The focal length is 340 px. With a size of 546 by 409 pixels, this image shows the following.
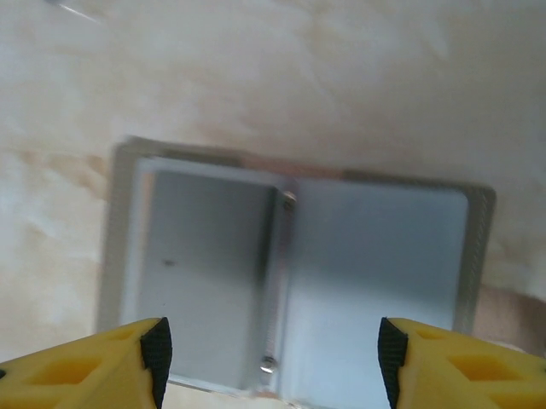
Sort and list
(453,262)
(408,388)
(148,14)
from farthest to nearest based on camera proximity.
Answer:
(148,14), (453,262), (408,388)

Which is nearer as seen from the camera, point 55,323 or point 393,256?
point 393,256

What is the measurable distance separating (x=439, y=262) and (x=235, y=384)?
0.10m

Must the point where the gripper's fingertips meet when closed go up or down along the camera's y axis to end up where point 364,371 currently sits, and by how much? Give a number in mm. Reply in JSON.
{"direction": "down", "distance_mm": 31}

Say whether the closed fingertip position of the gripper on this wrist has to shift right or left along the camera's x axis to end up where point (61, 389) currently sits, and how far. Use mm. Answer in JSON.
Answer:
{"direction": "left", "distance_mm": 38}

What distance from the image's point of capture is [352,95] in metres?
0.14

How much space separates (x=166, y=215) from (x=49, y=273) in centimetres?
7.2

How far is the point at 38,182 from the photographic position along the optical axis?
16.1 cm

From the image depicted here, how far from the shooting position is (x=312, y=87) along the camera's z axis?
0.465 ft

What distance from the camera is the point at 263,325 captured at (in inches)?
5.53

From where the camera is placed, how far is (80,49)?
0.15 m

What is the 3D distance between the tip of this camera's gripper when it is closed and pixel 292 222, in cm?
5.3

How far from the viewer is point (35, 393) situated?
57 mm

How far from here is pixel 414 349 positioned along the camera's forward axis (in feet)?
0.24

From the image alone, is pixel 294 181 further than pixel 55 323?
No

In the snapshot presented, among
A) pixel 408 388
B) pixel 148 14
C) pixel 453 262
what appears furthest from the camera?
pixel 148 14

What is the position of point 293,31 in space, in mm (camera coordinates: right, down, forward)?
(9, -75, 142)

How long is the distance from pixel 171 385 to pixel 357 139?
13.9cm

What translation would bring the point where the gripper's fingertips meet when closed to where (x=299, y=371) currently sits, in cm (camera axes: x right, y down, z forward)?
(1.0, 3.3, 4.7)

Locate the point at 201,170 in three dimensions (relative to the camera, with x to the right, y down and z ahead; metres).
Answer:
(-0.030, -0.016, 0.142)

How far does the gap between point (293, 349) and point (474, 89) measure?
0.13 metres

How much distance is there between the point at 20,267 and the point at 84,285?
0.117ft

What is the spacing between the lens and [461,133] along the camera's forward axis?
134 mm

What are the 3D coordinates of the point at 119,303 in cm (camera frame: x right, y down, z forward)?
(-7.3, 4.5, 15.8)

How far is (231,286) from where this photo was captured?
0.463 feet

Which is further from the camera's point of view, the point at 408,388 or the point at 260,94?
the point at 260,94

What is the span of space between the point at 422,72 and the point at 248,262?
10.6 centimetres
